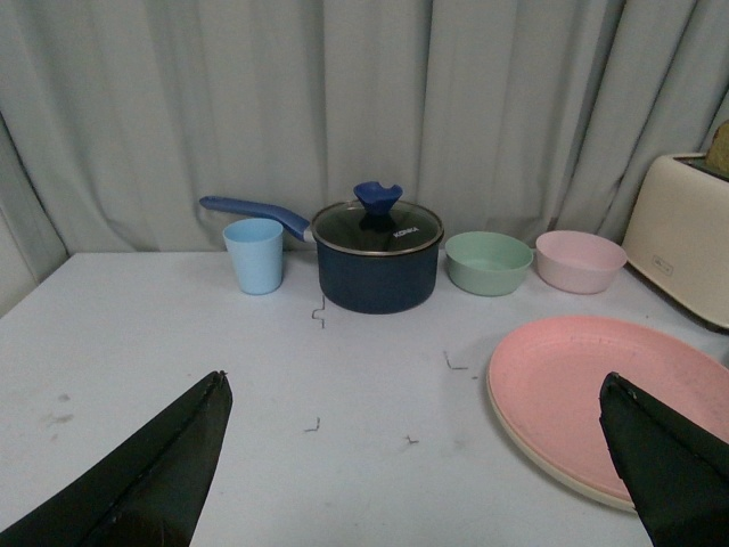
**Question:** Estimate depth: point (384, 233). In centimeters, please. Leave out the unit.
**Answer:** 55.6

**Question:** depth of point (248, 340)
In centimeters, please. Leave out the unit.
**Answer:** 53.4

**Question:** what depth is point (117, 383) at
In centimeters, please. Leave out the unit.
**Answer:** 47.1

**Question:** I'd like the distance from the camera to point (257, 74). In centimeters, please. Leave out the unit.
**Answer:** 55.1

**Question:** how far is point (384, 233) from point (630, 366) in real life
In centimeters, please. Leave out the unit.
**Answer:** 30.7

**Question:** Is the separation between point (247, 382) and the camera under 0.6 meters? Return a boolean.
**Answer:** True

